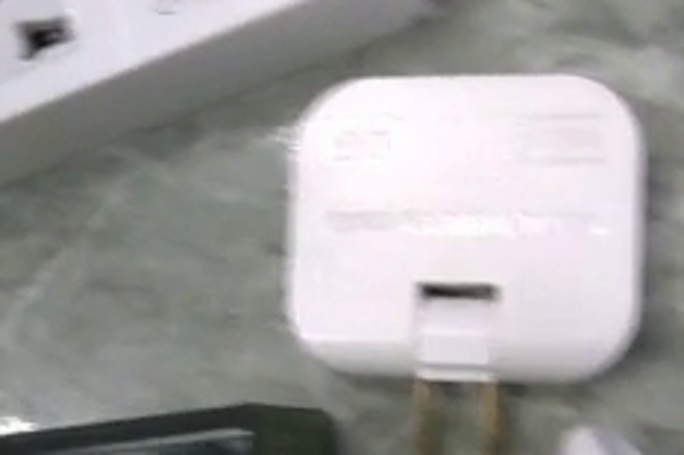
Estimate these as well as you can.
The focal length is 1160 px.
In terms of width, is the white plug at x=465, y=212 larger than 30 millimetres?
Yes.
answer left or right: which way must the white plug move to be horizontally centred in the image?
Left.
